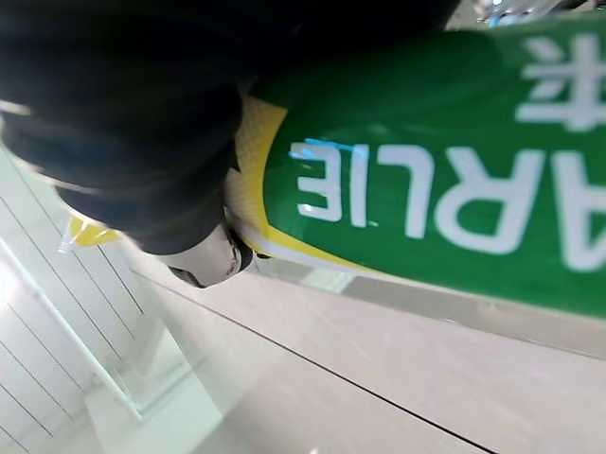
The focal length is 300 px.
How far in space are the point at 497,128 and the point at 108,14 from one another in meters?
0.085

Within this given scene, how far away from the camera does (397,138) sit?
0.308 feet

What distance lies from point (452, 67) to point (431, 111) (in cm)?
1.2

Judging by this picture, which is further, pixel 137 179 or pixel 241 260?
pixel 241 260

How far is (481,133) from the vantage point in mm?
78

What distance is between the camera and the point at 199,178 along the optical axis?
0.072 m

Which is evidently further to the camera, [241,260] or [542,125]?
[241,260]

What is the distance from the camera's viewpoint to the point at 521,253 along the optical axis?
75 mm

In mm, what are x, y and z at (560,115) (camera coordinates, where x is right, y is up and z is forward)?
(60, 28, 66)

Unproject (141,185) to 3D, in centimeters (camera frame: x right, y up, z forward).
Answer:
(-3.2, 1.2, 6.5)

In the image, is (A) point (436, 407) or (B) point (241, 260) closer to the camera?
(B) point (241, 260)

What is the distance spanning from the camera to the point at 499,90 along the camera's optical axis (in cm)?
7.4

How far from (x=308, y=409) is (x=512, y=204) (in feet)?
2.598

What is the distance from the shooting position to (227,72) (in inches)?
2.43

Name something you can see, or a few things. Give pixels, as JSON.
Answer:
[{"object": "tube", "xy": [446, 170]}]

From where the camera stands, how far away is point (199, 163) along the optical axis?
0.225 feet

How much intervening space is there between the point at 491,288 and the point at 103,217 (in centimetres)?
10.9

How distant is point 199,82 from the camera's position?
59mm
